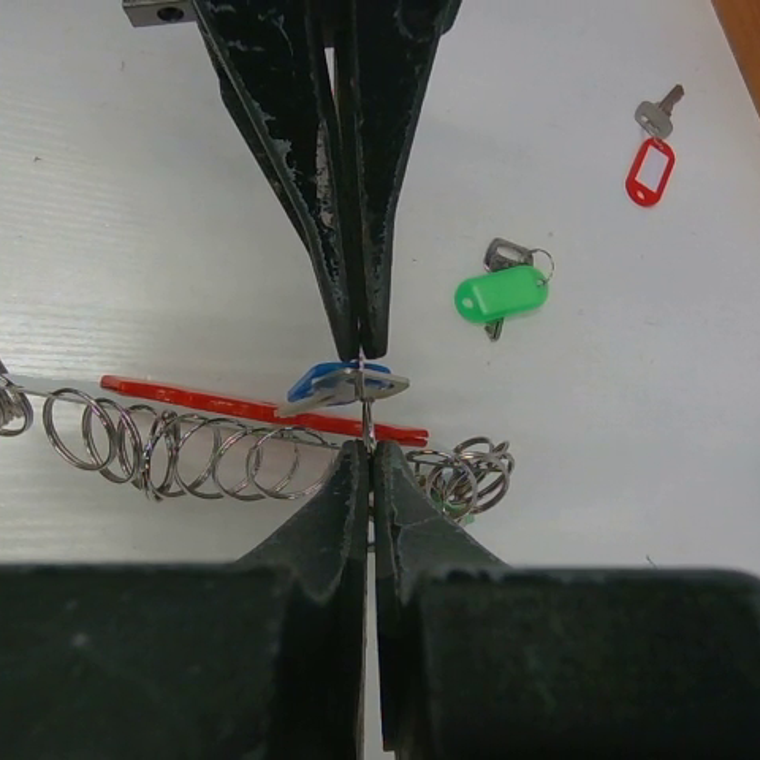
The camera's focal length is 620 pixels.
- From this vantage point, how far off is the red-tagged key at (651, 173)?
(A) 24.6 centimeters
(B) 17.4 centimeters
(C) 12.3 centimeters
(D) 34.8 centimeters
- D
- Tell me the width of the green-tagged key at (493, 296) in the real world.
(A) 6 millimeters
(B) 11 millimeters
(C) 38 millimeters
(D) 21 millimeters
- D
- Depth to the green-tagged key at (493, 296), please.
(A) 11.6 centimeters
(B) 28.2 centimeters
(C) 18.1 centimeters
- B
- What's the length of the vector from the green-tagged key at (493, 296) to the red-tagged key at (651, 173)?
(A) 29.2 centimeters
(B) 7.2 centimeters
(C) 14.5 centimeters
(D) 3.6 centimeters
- C
